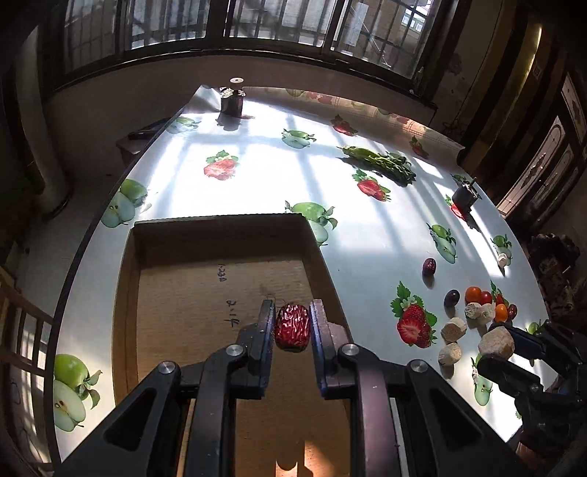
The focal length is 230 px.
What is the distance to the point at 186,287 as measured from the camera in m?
0.213

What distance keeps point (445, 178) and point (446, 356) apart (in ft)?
1.756

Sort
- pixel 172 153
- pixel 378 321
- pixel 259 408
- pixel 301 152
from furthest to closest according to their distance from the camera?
pixel 301 152, pixel 172 153, pixel 378 321, pixel 259 408

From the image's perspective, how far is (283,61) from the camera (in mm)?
848

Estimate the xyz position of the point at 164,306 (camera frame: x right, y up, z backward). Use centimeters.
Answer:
(-12.9, -6.0, -19.6)

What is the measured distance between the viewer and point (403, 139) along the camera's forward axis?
22.71 inches

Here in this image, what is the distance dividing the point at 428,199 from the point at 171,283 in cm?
49.9

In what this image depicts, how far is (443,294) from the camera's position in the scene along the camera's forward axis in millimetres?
277

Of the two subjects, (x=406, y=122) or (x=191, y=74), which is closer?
(x=406, y=122)

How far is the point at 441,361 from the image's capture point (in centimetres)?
21.0

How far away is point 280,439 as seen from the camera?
0.145 meters

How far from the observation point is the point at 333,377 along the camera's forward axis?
0.221 feet

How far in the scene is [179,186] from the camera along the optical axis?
0.303 m

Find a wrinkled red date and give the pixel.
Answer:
(292, 327)

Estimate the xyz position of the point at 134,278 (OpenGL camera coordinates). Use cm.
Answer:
(-16.9, -3.4, -19.7)

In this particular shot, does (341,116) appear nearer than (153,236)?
No

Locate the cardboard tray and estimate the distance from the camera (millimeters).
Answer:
[128, 294], 182 millimeters

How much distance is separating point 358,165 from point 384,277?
26.3 cm

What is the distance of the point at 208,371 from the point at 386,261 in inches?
10.96
